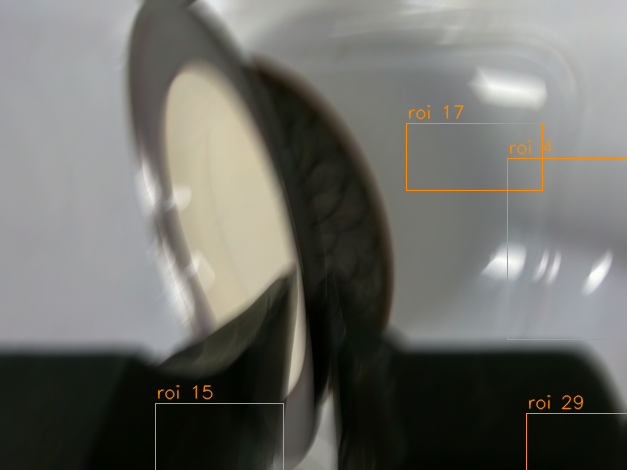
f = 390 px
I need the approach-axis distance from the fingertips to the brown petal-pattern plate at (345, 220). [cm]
5.1 cm

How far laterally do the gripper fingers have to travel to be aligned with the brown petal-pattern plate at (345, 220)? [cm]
right by 1.7 cm

